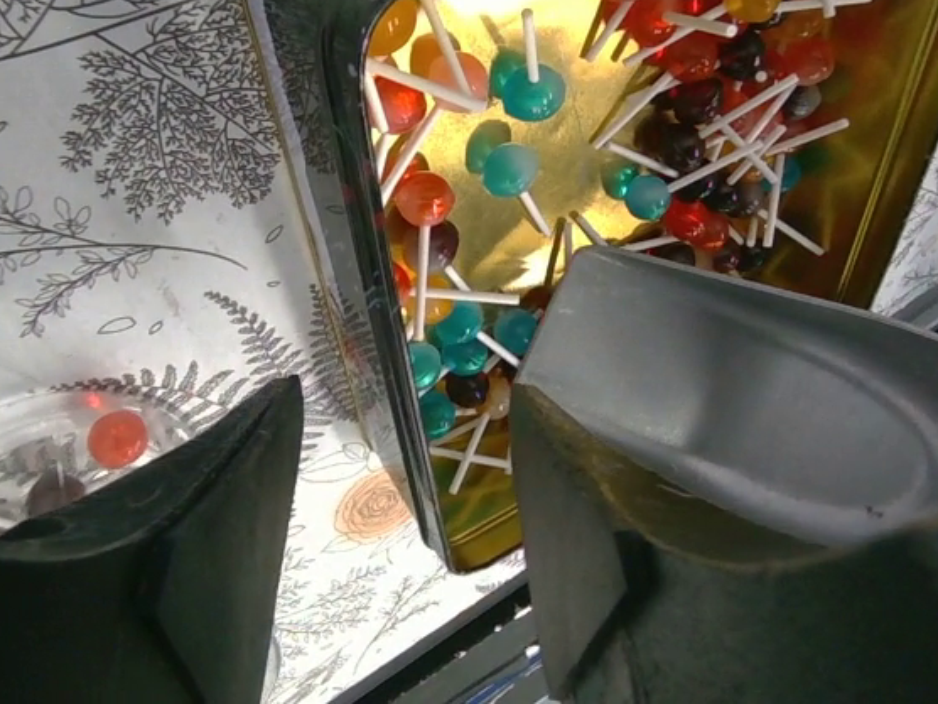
How far left or right should I steer the arm to line up with the grey metal scoop near (x=834, y=426)? Answer in inches.
Best guess: 4.7 inches right.
Given the gripper's current pointing direction, how far ahead of the fingertips is the grey metal scoop near (x=834, y=426)? Answer in inches.
Estimated 0.9 inches.
